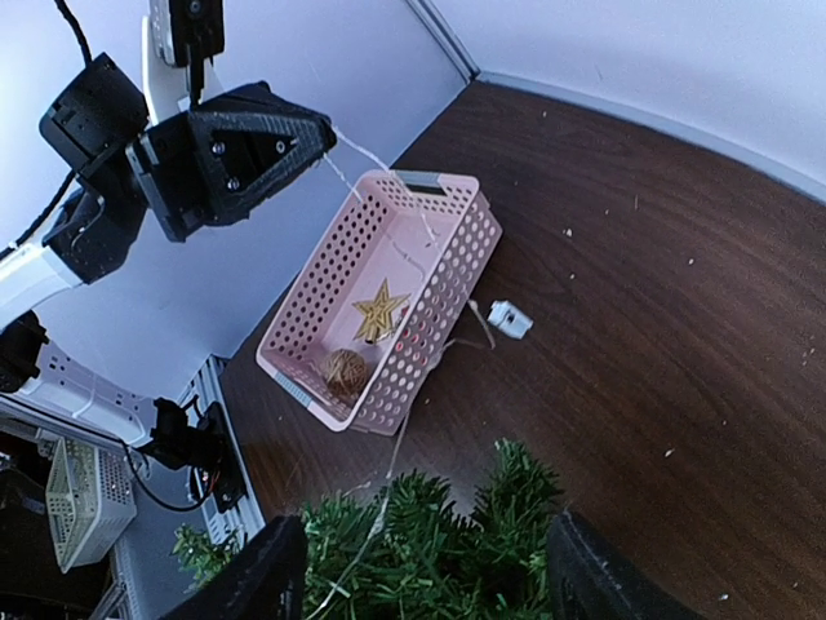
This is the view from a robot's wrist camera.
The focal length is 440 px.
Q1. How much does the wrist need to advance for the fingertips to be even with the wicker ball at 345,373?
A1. ~356 mm

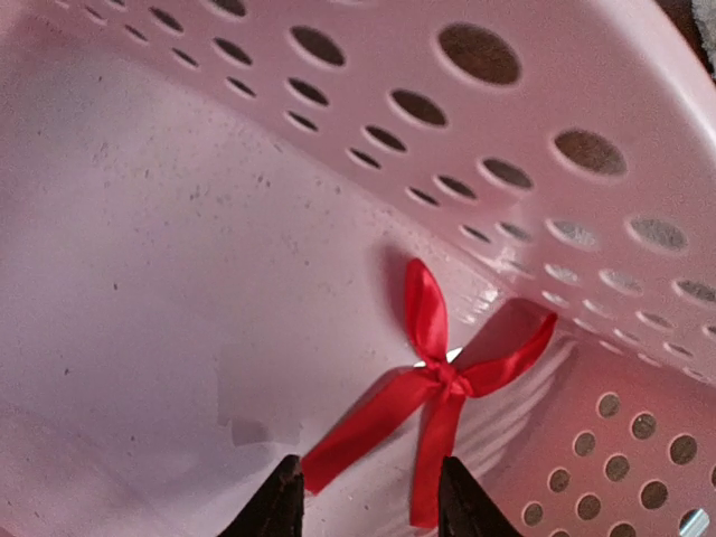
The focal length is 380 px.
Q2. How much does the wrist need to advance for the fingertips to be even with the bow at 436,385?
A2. ~20 mm

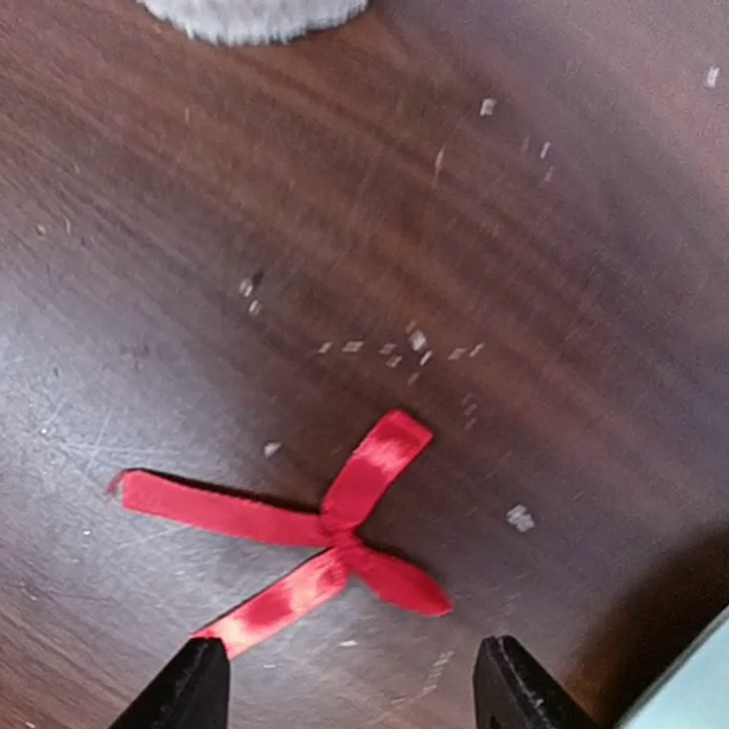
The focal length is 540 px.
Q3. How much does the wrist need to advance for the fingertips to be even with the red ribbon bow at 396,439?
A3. ~67 mm

